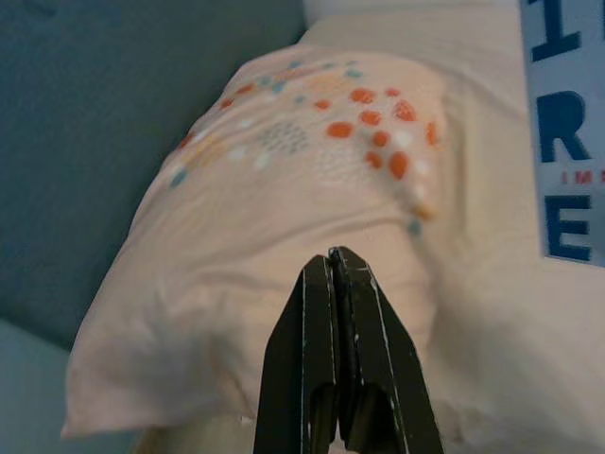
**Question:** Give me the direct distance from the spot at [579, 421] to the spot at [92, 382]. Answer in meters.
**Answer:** roughly 0.484 metres

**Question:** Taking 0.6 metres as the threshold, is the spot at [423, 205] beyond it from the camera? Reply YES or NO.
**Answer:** NO

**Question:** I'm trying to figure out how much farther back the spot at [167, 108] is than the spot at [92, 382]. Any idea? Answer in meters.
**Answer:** roughly 0.088 metres

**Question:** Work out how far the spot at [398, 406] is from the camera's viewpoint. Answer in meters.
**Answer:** roughly 0.064 metres

